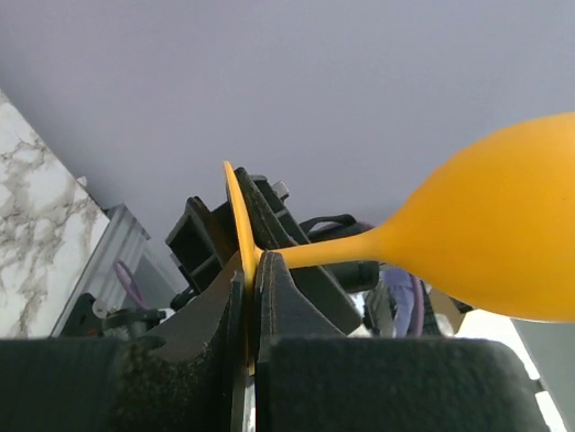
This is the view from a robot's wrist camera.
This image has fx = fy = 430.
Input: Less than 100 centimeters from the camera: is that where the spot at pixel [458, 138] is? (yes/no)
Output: Yes.
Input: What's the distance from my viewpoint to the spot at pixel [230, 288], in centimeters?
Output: Relative to the camera, the spot at pixel [230, 288] sits at a depth of 10.6 centimeters.
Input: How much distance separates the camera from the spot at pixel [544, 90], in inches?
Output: The z-distance from the camera to the spot at pixel [544, 90] is 25.1 inches.
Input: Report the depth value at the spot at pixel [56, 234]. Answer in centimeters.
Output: From where the picture was taken, the spot at pixel [56, 234] is about 62.1 centimeters away.
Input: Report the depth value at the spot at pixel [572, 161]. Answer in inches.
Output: From the viewpoint of this photo, the spot at pixel [572, 161] is 5.1 inches away.
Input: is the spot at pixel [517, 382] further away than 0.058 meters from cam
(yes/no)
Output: No.
